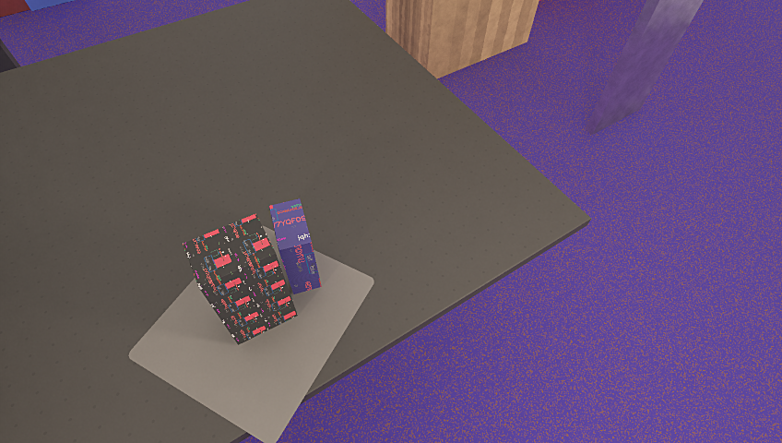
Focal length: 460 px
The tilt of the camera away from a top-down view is 36°.
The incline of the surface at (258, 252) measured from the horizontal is 0°.
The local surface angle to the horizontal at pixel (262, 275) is 90°.
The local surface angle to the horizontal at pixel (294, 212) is 0°.
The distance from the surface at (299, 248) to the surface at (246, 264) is 11.3 cm.
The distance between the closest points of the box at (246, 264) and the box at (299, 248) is 1.0 cm.
